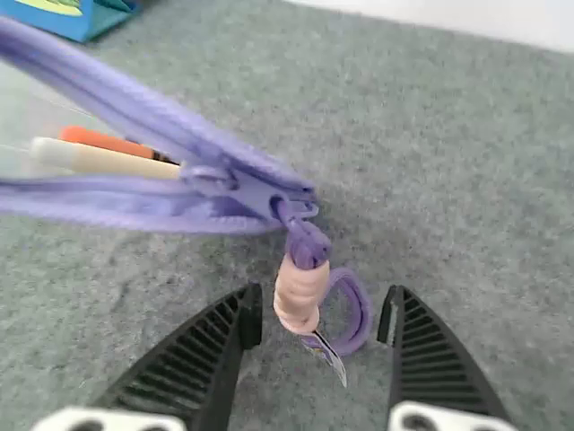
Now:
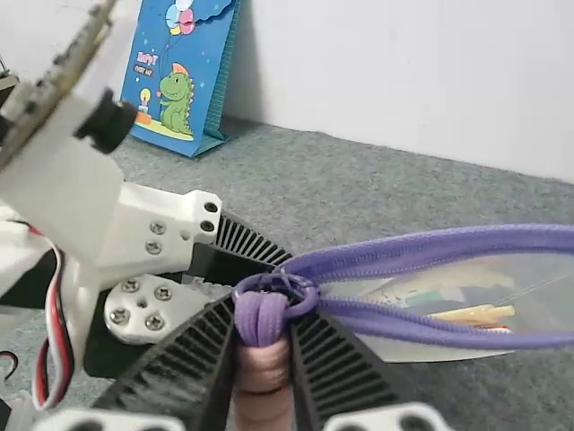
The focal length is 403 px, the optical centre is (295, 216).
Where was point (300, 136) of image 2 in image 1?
[239, 1]
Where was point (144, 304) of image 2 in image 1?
out of view
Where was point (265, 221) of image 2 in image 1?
hidden
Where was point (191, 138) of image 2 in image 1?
[78, 12]
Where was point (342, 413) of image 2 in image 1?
on the gripper
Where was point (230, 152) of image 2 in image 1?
[139, 30]
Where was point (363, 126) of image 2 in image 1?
out of view
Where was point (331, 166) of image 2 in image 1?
[284, 48]
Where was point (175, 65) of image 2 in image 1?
out of view
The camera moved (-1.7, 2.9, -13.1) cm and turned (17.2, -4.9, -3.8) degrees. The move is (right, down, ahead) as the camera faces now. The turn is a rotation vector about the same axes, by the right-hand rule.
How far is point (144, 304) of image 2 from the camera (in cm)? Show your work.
Match in image 1: out of view, so can't triangulate
Estimated depth ≈ 14.1 cm
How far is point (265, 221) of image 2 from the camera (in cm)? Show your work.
Match in image 1: hidden, so can't triangulate
Estimated depth ≈ 46.9 cm
